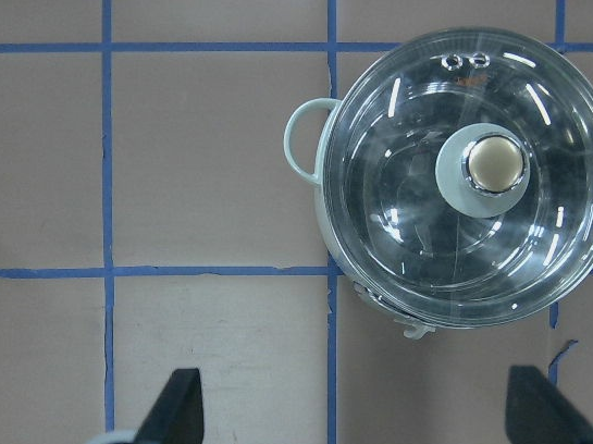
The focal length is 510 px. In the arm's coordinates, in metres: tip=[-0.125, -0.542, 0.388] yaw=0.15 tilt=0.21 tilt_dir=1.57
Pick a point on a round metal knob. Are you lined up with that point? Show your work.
Round metal knob: pixel (495, 159)
Where the gripper would land: (325, 294)
Offset right in the picture ≈ 0.111 m
Offset up in the picture ≈ 0.106 m
Picture right, in the arm's axes = (cos(yaw), sin(yaw)) = (cos(0.15), sin(0.15)) = (0.989, 0.149)
Picture up, in the arm's axes = (-sin(yaw), cos(yaw)) = (-0.149, 0.989)
Move = offset right × picture right + offset up × picture up = 0.111 × (0.989, 0.149) + 0.106 × (-0.149, 0.989) = (0.094, 0.121) m
New position = tip + move = (-0.125, -0.542) + (0.094, 0.121) = (-0.031, -0.421) m
Distance to move = √(0.094² + 0.121²) = 0.153 m
Lined up (within 0.02 m)? 0.153 ≥ 0.02, so no
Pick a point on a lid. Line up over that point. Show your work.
Lid: pixel (471, 173)
Where the gripper would land: (325, 294)
Offset right in the picture ≈ 0.095 m
Offset up in the picture ≈ 0.096 m
Picture right, in the arm's axes = (cos(yaw), sin(yaw)) = (cos(0.15), sin(0.15)) = (0.989, 0.149)
Picture up, in the arm's axes = (-sin(yaw), cos(yaw)) = (-0.149, 0.989)
Move = offset right × picture right + offset up × picture up = 0.095 × (0.989, 0.149) + 0.096 × (-0.149, 0.989) = (0.080, 0.109) m
New position = tip + move = (-0.125, -0.542) + (0.080, 0.109) = (-0.045, -0.433) m
Distance to move = √(0.080² + 0.109²) = 0.135 m
Lined up already (within 0.02 m)? 0.135 ≥ 0.02, so no
